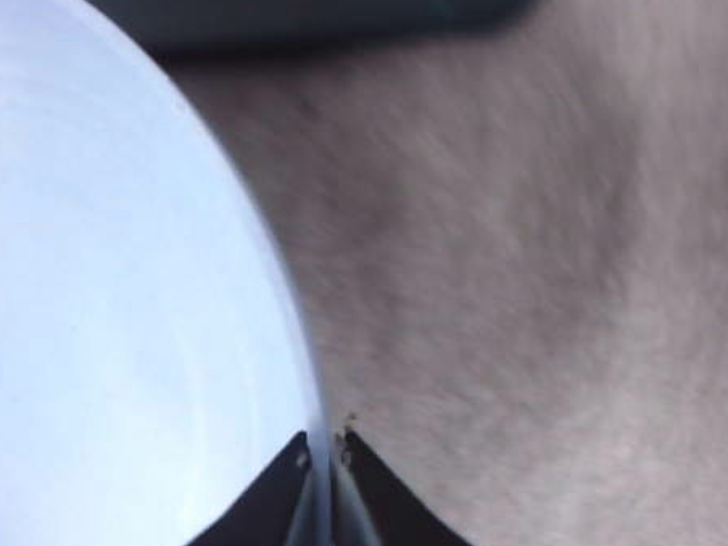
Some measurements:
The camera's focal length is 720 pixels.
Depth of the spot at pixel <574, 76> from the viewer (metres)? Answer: 0.207 m.
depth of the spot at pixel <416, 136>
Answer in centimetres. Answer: 22.6 cm.
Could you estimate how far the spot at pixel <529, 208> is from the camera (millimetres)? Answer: 211 mm.
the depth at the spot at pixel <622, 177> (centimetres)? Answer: 20.1 cm.
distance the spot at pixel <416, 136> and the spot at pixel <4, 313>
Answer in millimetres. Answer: 128 mm.
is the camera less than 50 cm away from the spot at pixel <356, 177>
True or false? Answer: True.
